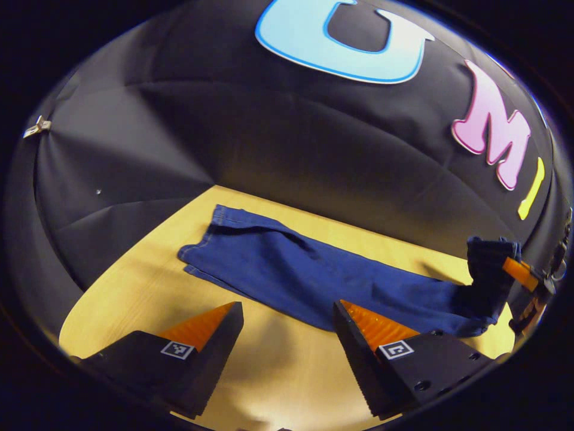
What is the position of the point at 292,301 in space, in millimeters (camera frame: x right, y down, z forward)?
(7, 138, 247)

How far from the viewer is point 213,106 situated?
0.293 meters

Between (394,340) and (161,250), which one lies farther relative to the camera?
(161,250)

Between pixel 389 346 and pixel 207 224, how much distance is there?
349 millimetres

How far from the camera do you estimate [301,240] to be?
30.6 centimetres

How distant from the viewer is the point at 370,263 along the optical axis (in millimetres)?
344

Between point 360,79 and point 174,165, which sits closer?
point 360,79

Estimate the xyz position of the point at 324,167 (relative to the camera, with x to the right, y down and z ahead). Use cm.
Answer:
(7.4, -10.7, 35.7)

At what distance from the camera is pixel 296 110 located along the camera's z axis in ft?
0.917

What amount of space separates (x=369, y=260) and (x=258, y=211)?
10.44 inches

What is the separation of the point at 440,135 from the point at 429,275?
36.9 cm

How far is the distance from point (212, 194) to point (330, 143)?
29.9 cm

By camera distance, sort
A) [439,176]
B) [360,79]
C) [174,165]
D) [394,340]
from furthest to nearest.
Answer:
[174,165] > [439,176] > [360,79] > [394,340]

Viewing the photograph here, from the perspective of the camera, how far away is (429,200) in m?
0.341

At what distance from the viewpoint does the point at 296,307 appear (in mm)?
240

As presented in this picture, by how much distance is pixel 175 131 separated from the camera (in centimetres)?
34.3

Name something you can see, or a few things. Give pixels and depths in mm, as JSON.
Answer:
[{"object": "table", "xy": [146, 299], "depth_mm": 182}, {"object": "jeans", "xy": [289, 269], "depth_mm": 267}]

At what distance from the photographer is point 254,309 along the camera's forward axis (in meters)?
0.228
